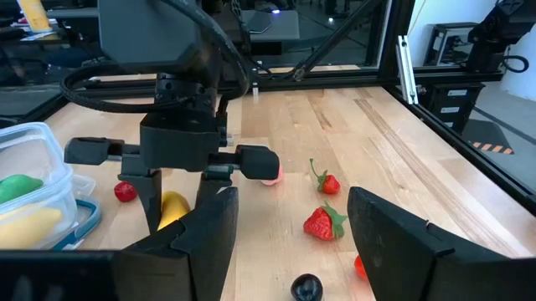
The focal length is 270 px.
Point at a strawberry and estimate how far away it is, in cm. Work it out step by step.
Location: (322, 225)
Edges: (312, 214), (343, 236)
Apparent span = sqrt((343 - 312)**2 + (236 - 214)**2) = 38 px
True span ~ 3.8 cm
Depth = focal length * true span / apparent span = 270 * 3.8 / 38 = 27.0 cm
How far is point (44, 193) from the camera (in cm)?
22.6
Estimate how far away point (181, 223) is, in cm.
7.4
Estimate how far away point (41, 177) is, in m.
0.354
